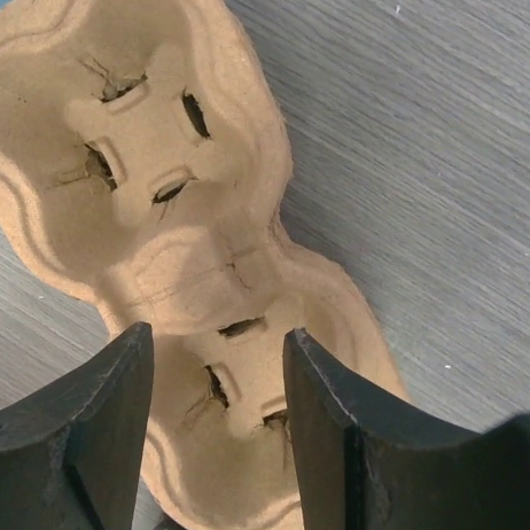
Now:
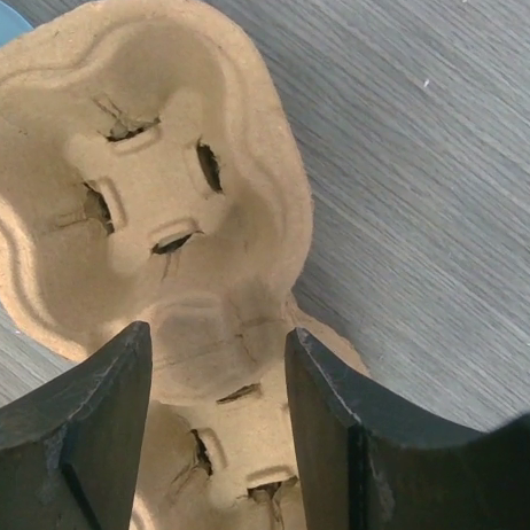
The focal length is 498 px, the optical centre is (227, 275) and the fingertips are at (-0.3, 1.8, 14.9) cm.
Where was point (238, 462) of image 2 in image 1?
[251, 393]
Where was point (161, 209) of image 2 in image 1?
[156, 161]
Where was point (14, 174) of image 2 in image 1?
[17, 138]
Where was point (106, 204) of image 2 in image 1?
[106, 162]
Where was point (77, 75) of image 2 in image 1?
[58, 36]
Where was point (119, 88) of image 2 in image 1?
[100, 47]
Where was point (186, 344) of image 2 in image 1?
[182, 274]
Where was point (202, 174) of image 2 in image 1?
[190, 123]
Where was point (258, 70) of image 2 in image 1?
[217, 8]
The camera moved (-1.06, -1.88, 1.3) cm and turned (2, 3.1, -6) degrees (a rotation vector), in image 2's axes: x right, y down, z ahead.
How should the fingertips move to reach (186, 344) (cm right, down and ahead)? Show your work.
Same point in image 1: (182, 274)
Lens distortion: small
Corrected for the turn = (182, 274) rotated by (-2, -3.1, 6) degrees = (154, 285)
Parallax in y = 285 - 344 = -59 px
Pixels from centre = 285 - 275 = 10 px
Depth = (focal length * move down - pixels from centre * move ahead) / parallax = (498 * (-1.88) - 10 * 1.3) / (-59) = (-936.24 - 13) / (-59) = -949.24 / (-59) = 16.1 cm
Right of the camera = (x - centre x) * depth / focal length = (186 - 227) * 16.1 / 498 = -1.3 cm
Down from the camera = (y - centre y) * depth / focal length = (344 - 275) * 16.1 / 498 = 2.2 cm
Offset = (right, down, depth) - fingertips = (-1.3, 2.2, 16.1) - (-0.3, 1.8, 14.9) = (-1.0, 0.4, 1.2) cm
Between the fingers? maybe
